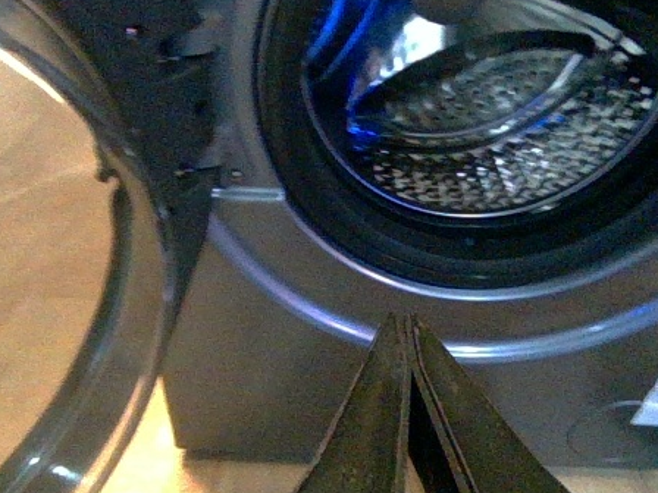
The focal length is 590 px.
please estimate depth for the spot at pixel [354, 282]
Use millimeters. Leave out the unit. 529
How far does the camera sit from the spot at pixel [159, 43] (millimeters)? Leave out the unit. 360
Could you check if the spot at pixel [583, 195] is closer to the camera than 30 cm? no
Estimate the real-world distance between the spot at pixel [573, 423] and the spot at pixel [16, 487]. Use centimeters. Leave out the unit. 53.2
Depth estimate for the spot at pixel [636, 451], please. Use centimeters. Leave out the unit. 65.3
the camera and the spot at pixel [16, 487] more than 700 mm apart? no
